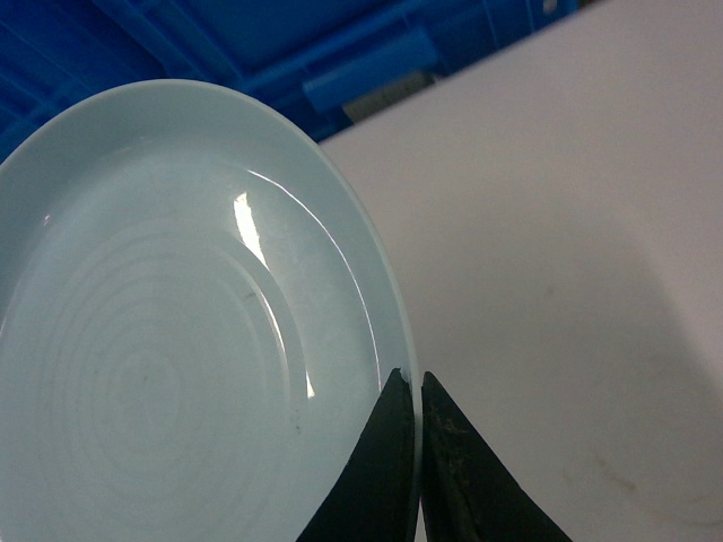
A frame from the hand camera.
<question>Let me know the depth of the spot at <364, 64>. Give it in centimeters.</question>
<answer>33.7 centimeters.</answer>
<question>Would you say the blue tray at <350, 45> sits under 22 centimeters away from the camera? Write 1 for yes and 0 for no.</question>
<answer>0</answer>
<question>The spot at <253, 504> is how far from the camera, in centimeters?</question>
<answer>11.6 centimeters.</answer>
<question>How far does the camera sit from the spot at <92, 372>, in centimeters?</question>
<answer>14.1 centimeters.</answer>
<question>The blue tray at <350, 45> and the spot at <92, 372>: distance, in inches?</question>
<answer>11.1 inches.</answer>
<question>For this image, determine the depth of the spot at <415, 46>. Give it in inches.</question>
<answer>13.0 inches.</answer>
